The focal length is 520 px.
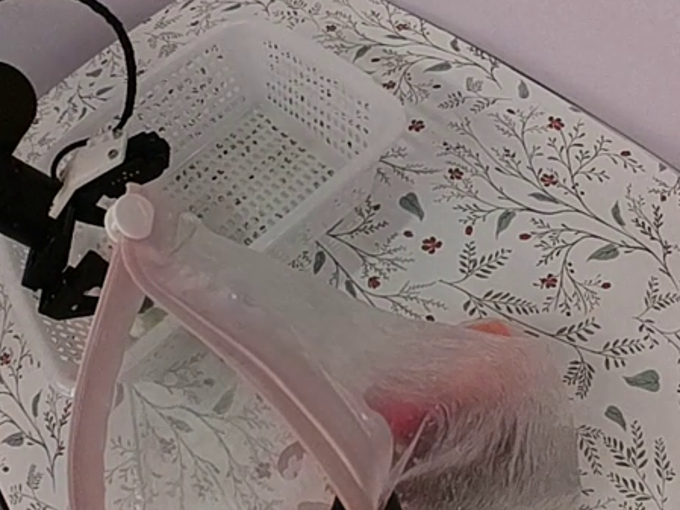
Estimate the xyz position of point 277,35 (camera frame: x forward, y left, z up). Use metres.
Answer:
(0.475, 0.062, 0.215)

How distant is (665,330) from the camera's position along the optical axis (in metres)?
0.367

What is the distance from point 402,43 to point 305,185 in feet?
0.766

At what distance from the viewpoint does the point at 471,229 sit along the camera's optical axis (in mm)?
448

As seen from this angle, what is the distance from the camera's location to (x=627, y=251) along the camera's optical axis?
1.336ft

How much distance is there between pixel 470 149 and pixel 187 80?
11.80 inches

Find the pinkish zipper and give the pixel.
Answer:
(102, 385)

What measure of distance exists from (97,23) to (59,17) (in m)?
0.070

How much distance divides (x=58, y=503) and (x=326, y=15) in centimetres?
65.0

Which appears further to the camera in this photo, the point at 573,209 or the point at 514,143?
the point at 514,143

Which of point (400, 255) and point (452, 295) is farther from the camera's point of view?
point (400, 255)

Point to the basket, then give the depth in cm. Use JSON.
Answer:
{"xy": [283, 111], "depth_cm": 54.2}

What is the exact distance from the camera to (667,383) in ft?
1.139

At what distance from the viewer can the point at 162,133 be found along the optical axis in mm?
518

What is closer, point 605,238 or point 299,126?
point 605,238

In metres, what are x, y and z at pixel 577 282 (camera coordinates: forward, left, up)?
(0.405, -0.201, -0.024)

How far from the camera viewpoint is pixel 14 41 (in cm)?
64.8

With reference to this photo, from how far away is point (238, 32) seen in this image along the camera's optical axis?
0.499 metres

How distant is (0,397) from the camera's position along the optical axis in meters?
0.450
